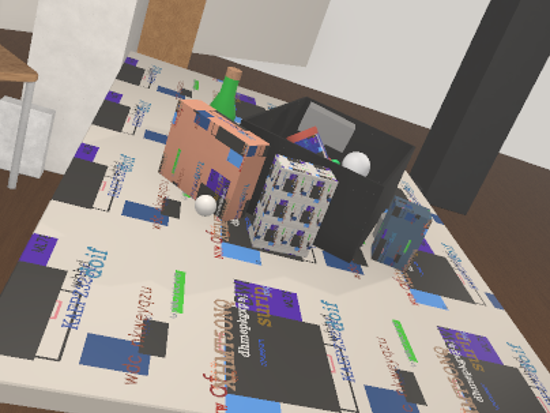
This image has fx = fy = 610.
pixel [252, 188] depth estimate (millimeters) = 1164
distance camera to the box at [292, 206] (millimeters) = 1074
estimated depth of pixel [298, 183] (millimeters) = 1055
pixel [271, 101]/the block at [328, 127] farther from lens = pixel [271, 101]
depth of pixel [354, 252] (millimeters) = 1164
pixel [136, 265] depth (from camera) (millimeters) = 929
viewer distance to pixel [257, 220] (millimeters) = 1103
